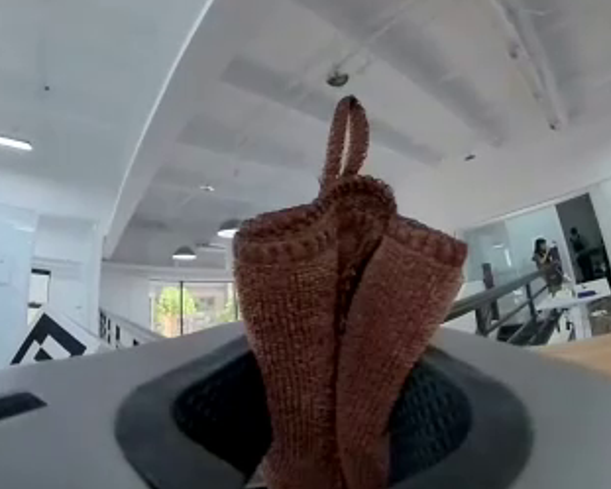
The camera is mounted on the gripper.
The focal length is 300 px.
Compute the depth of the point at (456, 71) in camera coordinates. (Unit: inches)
about 120.0 in

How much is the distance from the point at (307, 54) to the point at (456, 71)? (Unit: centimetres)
about 194.5 cm

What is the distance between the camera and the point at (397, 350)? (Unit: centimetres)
about 11.4 cm

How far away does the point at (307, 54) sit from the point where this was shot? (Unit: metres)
about 2.934 m

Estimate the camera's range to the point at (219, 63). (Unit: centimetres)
about 123.9 cm

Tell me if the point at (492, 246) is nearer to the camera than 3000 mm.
no

